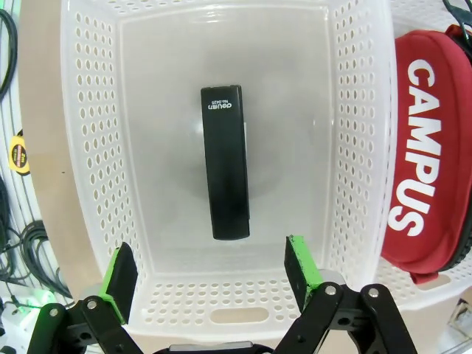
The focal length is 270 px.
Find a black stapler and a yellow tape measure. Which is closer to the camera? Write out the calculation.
Black stapler: pixel (225, 159), depth ≈ 18.8 cm
Yellow tape measure: pixel (18, 153), depth ≈ 32.7 cm
Depths: 18.8 < 32.7
Closer to the camera: black stapler
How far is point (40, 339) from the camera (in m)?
0.066
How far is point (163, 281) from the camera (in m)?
0.259
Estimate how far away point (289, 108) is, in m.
0.217
